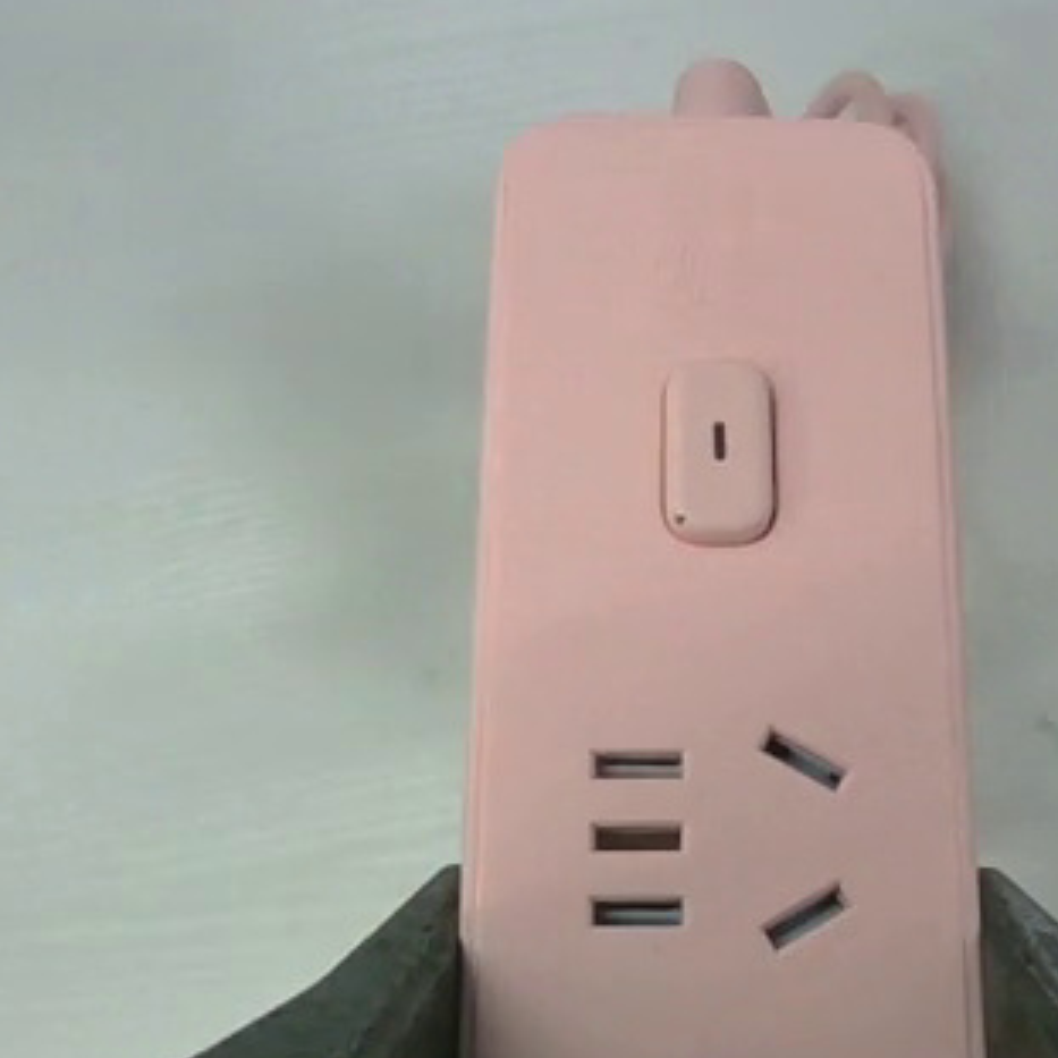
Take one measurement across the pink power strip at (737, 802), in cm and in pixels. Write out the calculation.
Real size ≈ 4.1 cm
Edges: (471, 802), (967, 802)
Size in the image = 967 - 471 = 496 px
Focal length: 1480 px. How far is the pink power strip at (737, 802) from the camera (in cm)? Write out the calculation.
Depth = focal length · real size / size in the image = 1480 · 4.1 / 496 = 12.2 cm
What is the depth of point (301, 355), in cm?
38.9
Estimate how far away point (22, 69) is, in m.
0.400
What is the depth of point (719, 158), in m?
0.140
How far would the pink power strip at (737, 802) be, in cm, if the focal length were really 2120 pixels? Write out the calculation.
Depth = focal length · real size / size in the image = 2120 · 4.1 / 496 = 17.5 cm
